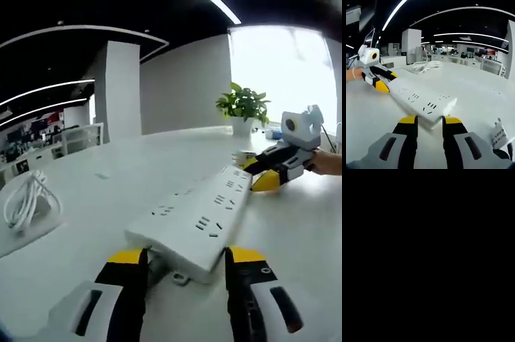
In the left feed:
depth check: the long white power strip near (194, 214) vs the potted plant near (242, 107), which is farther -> the potted plant
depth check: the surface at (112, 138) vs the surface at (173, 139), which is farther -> the surface at (112, 138)
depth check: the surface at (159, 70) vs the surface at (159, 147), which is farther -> the surface at (159, 70)
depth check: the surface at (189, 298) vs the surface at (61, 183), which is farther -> the surface at (61, 183)
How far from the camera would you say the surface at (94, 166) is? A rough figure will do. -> 42 centimetres
